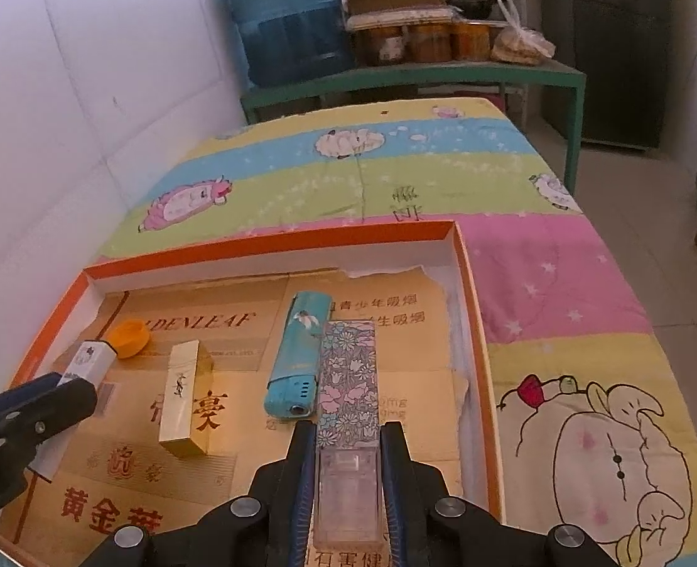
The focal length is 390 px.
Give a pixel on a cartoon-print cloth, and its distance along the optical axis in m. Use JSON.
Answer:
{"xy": [579, 291], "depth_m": 0.212}

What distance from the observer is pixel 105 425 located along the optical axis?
0.185 m

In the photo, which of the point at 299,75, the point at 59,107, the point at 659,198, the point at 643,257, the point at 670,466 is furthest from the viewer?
the point at 659,198

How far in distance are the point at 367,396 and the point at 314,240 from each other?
0.145m

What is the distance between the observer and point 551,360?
18.0cm

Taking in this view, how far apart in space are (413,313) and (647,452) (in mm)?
147

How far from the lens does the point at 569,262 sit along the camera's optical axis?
234 mm

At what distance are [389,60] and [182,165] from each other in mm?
560

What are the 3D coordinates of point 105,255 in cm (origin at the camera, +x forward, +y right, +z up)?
(36.1, -26.2, 3.8)

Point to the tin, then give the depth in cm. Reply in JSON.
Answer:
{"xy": [86, 361], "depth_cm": 16.1}

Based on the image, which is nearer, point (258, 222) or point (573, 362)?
point (573, 362)

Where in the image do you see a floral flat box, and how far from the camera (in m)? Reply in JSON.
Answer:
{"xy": [348, 392], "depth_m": 0.121}

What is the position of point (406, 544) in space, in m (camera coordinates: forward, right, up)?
(0.066, 0.012, -0.053)

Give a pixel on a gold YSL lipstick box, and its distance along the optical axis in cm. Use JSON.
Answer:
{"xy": [184, 398], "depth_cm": 17.0}

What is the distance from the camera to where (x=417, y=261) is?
242 mm

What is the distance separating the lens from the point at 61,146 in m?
0.336

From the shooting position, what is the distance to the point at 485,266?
242mm

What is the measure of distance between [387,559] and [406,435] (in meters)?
0.056

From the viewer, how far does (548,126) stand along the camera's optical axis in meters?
1.827

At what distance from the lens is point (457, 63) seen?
2.528 ft

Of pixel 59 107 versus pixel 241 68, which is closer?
pixel 59 107

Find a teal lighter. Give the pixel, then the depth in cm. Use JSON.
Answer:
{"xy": [296, 351], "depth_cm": 19.1}
